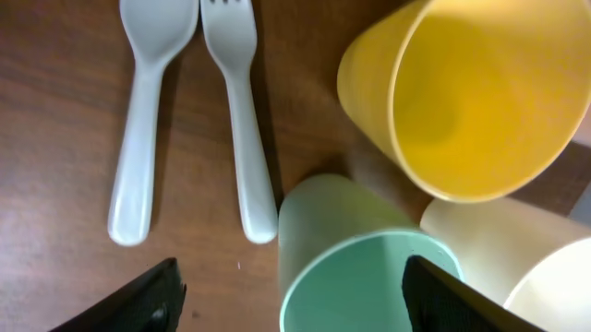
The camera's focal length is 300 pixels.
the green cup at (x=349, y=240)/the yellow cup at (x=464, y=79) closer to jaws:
the green cup
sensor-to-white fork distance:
5.6 inches
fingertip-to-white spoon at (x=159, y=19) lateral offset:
left 2.5 inches
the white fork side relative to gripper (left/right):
left
